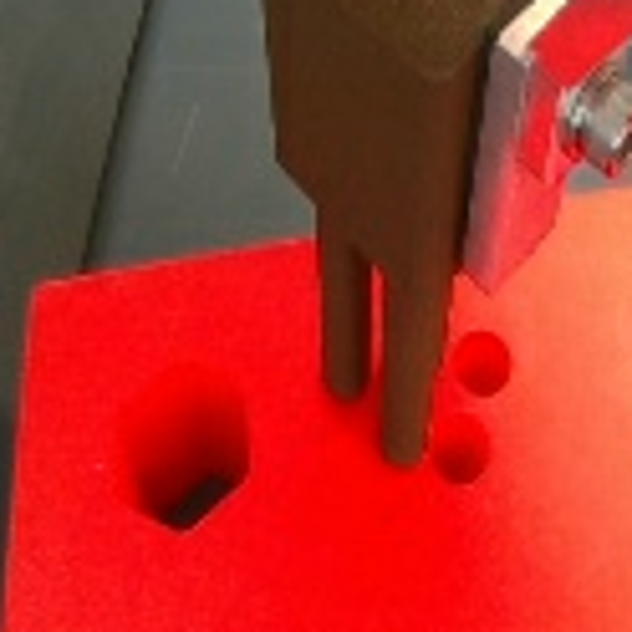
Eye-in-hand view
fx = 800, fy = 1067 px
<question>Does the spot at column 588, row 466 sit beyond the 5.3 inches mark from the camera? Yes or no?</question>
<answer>Yes.</answer>
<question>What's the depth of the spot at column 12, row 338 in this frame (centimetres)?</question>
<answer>25.3</answer>
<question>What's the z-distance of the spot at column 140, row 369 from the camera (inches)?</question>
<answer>8.3</answer>
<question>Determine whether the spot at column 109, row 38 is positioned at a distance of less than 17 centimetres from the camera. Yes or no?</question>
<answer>No.</answer>
